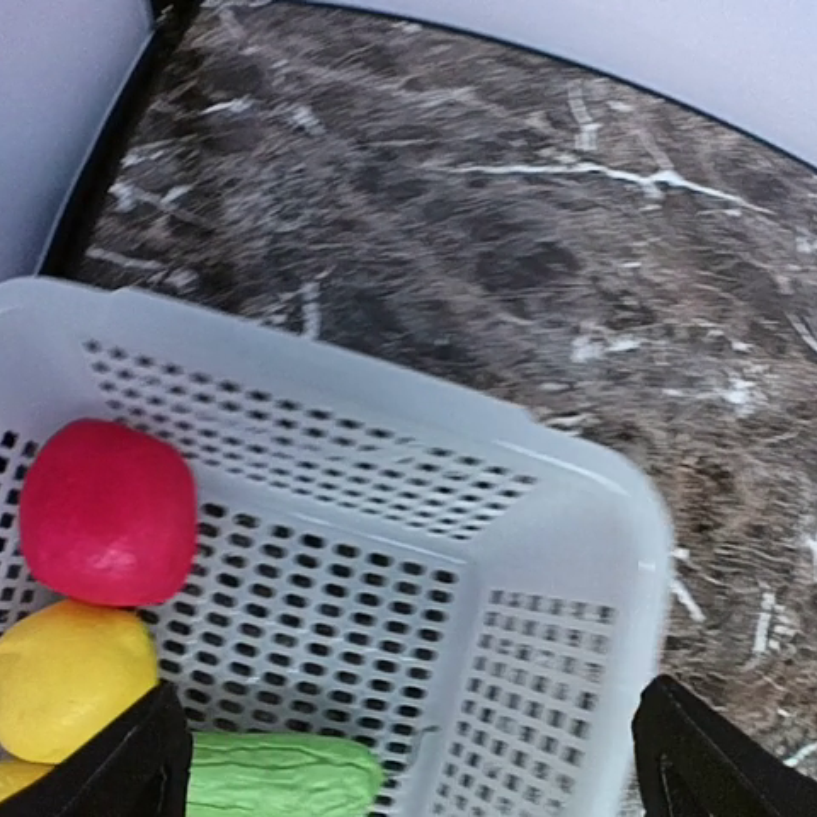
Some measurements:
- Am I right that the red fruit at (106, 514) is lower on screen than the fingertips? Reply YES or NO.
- NO
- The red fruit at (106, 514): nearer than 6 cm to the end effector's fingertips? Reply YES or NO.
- NO
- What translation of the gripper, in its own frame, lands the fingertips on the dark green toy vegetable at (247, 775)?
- left 6.2 cm / down 12.0 cm / forward 5.5 cm
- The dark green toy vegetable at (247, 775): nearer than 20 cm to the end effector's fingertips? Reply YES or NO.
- YES
